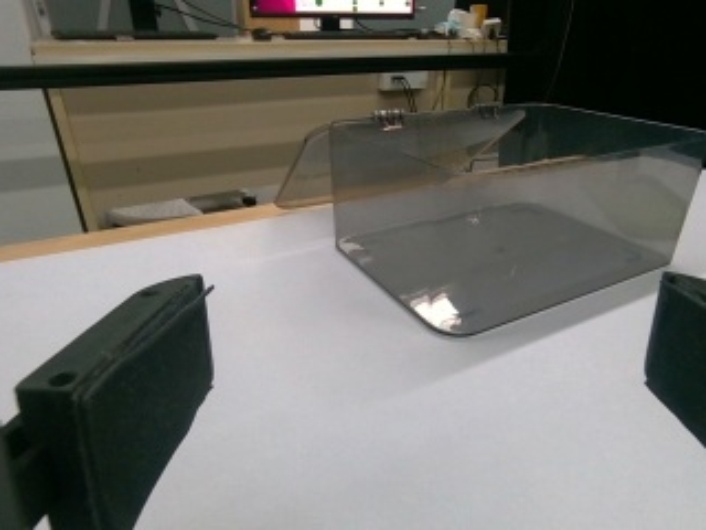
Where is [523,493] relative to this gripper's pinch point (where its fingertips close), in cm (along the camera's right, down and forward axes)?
(5.2, 8.2, 7.0)

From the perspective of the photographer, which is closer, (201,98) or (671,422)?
(671,422)

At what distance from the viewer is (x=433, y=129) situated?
40.6 centimetres

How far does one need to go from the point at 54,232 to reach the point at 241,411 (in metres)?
1.313

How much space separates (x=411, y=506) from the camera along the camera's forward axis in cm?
18.0

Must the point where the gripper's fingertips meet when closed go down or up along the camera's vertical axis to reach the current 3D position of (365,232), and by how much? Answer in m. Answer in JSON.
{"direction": "up", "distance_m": 0.029}

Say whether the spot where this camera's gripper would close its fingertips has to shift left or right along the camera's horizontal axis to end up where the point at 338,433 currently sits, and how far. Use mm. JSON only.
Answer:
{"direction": "left", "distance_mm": 21}

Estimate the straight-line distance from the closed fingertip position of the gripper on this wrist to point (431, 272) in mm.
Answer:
153

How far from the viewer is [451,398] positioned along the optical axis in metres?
0.232

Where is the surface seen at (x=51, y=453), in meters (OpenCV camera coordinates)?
(-0.036, 0.023, 0.059)

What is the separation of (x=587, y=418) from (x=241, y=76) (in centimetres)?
104.2

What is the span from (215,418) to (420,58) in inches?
47.64

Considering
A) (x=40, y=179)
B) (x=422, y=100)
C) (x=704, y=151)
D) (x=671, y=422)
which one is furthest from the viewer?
(x=422, y=100)

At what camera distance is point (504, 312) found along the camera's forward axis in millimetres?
283

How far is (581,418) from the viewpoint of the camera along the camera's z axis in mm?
218

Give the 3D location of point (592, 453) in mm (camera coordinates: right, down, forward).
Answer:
(102, 81, 199)

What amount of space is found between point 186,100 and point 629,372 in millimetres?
1340

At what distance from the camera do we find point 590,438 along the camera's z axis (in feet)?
0.679

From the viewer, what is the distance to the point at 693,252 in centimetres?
37.5

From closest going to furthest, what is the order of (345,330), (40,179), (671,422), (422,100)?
(671,422), (345,330), (40,179), (422,100)

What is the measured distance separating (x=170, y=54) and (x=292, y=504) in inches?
51.71

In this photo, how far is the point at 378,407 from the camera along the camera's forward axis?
9.00 inches

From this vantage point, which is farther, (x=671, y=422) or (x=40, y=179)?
(x=40, y=179)

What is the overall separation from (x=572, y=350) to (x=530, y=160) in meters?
0.253

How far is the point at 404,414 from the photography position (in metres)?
0.224

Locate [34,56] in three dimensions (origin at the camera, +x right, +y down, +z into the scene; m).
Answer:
(-0.734, -0.482, 1.134)

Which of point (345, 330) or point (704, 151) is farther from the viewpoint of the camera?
point (704, 151)
